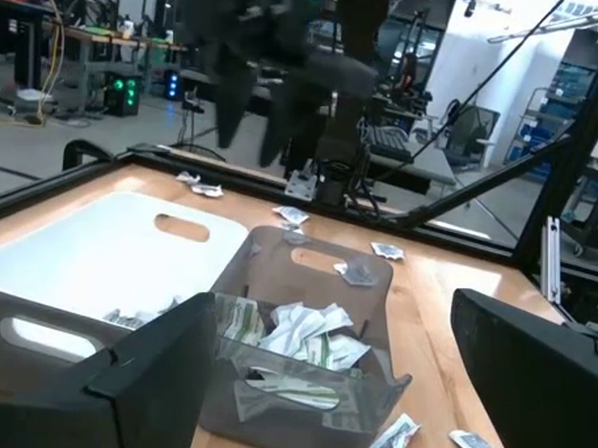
Estimate how far from the lens pixel (37, 47) is. I need it in cm. Just the number. 383
What's the depth to pixel (365, 235)? I need it in cm. Just the number. 74
Which lies at a shorter distance from the camera: pixel (514, 380) or pixel (442, 270)? pixel (514, 380)
